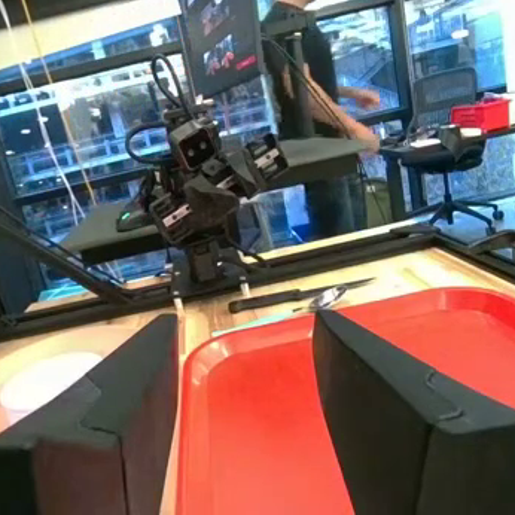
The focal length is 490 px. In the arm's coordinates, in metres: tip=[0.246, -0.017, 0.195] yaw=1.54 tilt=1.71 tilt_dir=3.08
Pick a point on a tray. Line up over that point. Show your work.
Tray: at (256, 453)
Spot straight below the gripper: below the picture
Offset right in the picture ≈ -0.012 m
Offset up in the picture ≈ 0.247 m
Picture right, in the arm's axes = (cos(yaw), sin(yaw)) = (cos(1.54), sin(1.54)) = (0.031, 1.000)
Picture up, in the arm's axes = (-sin(yaw), cos(yaw)) = (-1.000, 0.031)
Move = offset right × picture right + offset up × picture up = -0.012 × (0.031, 1.000) + 0.247 × (-1.000, 0.031) = (-0.247, -0.004) m
New position = tip + move = (0.246, -0.017) + (-0.247, -0.004) = (-0.001, -0.021) m
Distance to move = √((-0.247)² + (-0.004)²) = 0.247 m
Lined up before the move (within 0.02 m)? 0.247 ≥ 0.02, so no
